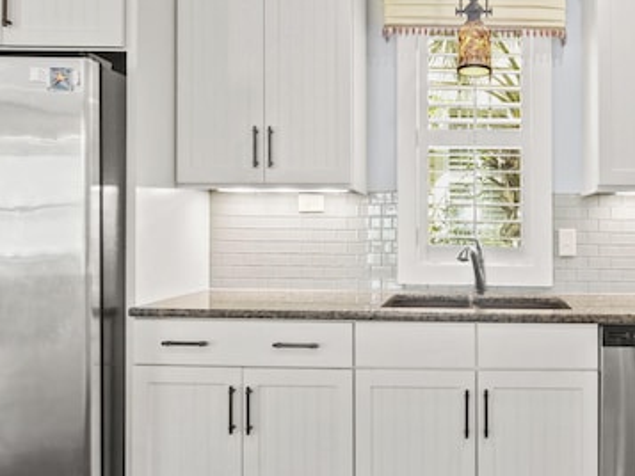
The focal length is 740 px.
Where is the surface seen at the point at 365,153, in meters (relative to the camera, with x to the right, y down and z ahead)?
(0.22, -0.39, 3.35)

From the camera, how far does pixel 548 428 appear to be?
266 centimetres

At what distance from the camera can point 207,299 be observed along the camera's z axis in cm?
312

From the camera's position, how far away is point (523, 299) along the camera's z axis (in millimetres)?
3186

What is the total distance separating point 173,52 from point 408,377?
163 centimetres

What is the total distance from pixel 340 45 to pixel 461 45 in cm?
60

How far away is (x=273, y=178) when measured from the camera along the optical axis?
3.09 m

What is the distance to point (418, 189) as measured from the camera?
11.0ft

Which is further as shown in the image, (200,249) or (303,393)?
(200,249)

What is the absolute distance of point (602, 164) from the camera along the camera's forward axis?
2.94 metres

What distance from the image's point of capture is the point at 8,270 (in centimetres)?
257

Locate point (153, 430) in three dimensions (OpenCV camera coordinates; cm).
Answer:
(-60, 71, 283)

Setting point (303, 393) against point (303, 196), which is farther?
point (303, 196)

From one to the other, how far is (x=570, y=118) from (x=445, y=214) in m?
0.71

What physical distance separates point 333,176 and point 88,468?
141 centimetres

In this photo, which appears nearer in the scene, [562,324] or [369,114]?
[562,324]

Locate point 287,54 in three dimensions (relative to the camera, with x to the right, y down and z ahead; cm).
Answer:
(-12, -76, 305)

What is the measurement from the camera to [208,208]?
137 inches

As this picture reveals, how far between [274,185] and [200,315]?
0.65 metres

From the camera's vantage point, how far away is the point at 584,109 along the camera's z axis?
3.21 metres

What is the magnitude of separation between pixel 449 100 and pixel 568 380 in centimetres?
137
